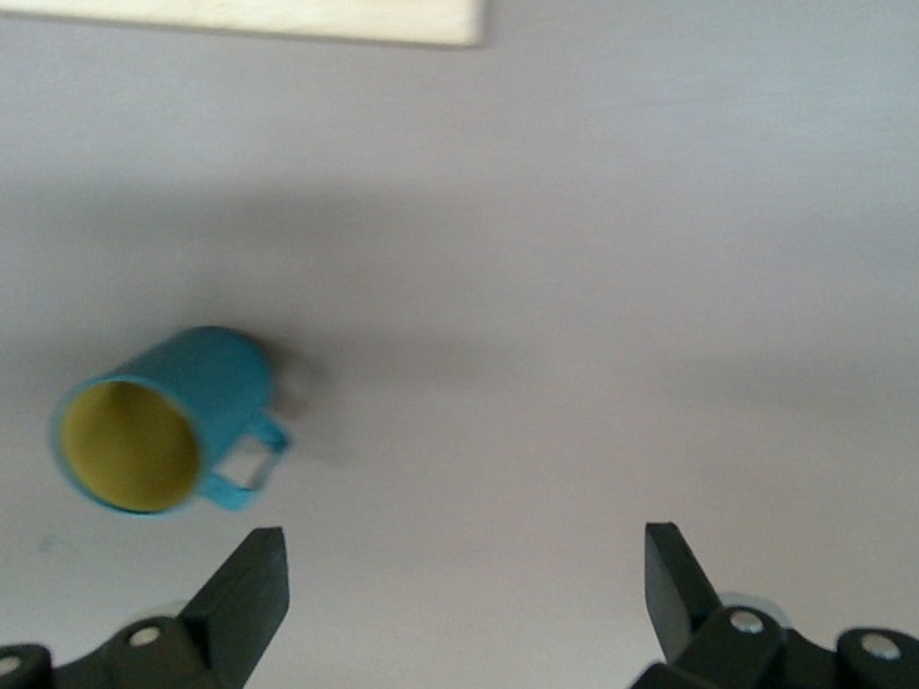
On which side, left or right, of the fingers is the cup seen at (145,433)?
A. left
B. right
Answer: A
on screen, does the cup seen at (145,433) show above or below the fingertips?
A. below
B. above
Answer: B
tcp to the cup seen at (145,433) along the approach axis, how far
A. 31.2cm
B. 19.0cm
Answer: B
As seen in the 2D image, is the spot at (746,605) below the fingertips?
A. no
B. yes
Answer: B
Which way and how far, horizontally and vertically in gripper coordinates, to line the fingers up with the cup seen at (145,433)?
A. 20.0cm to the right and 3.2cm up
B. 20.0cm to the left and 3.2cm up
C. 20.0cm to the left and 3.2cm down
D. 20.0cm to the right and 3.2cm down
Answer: C
